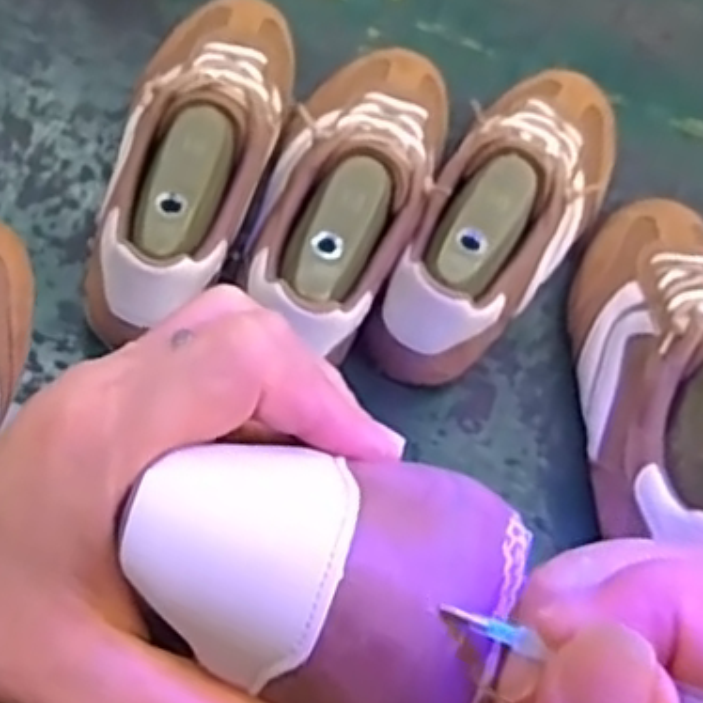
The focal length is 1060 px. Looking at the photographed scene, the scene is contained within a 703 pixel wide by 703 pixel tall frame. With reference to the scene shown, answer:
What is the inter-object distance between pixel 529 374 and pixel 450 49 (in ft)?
0.903

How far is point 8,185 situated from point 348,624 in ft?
1.610

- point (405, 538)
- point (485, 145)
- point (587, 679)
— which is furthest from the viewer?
point (485, 145)

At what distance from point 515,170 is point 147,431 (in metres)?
0.425

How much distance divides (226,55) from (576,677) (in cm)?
51.8

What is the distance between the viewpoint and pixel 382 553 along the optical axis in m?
0.213

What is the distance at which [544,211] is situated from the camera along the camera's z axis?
0.620 meters

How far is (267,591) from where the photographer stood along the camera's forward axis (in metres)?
0.209

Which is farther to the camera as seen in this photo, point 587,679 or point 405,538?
point 405,538

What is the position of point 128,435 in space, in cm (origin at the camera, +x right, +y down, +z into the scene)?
(-4.7, 1.7, 21.7)

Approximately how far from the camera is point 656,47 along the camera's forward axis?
852 millimetres

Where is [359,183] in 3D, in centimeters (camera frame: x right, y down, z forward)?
(0.3, -8.9, 56.3)

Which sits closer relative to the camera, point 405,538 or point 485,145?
point 405,538

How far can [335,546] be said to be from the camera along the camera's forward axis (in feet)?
0.690

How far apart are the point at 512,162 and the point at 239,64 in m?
0.173

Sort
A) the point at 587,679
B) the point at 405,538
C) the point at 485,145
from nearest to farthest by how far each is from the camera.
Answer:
the point at 587,679 → the point at 405,538 → the point at 485,145

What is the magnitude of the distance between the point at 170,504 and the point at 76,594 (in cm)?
3.3

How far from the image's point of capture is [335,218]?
1.808 ft

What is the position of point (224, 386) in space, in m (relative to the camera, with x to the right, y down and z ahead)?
(-0.027, 0.007, 0.220)

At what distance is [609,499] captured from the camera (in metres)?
0.585

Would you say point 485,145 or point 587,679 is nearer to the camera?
point 587,679

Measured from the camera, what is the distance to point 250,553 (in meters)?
0.210

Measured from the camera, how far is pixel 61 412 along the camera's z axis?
0.727ft
